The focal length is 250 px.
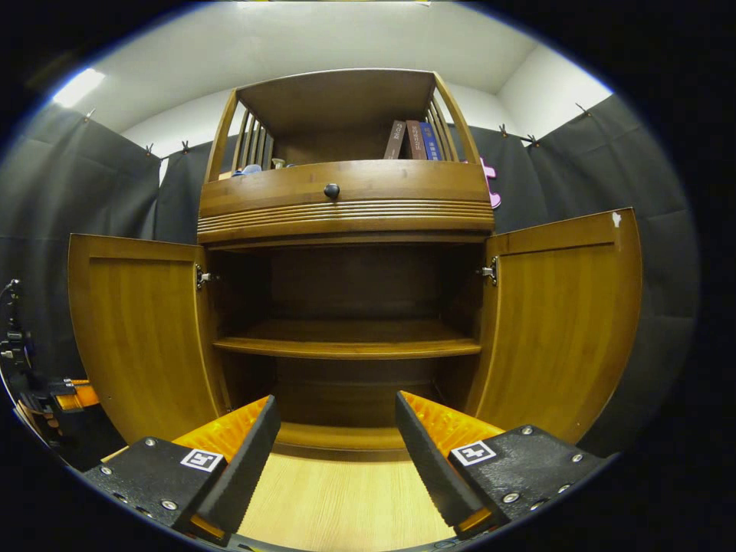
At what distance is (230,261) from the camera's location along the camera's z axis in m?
0.55

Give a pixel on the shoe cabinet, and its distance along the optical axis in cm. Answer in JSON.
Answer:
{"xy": [345, 208], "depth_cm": 41.5}

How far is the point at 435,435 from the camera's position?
0.313 ft

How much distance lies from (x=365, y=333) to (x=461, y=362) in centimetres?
27.7

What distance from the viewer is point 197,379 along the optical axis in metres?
0.36

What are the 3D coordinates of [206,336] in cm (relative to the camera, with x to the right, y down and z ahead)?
(-33.1, 14.3, 41.6)

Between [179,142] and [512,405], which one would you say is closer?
[512,405]

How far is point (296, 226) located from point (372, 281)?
0.51m

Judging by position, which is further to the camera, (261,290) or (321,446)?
(261,290)

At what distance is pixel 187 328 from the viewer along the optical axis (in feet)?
1.17

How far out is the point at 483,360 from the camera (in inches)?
17.47

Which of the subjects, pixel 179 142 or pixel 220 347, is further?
pixel 179 142

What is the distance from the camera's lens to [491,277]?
43.0 cm

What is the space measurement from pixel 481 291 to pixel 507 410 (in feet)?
0.92

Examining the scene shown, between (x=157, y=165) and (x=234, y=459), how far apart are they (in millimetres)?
1418

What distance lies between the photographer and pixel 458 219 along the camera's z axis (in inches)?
16.59

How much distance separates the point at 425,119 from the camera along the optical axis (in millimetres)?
749

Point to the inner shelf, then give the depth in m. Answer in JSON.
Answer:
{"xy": [349, 345], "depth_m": 0.517}

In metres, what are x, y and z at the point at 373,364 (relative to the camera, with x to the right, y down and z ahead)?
(0.031, 0.388, 0.899)
